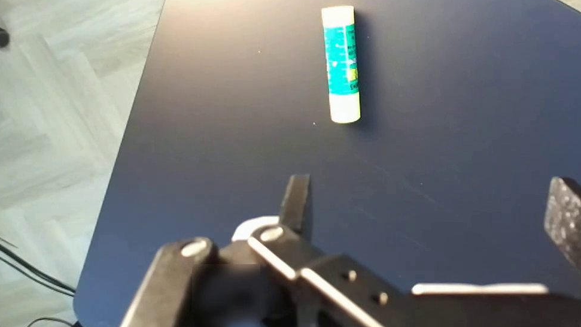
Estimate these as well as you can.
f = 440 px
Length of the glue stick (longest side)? ~11.7 centimeters
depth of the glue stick ~42.1 centimeters
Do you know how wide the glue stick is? ~2.9 centimeters
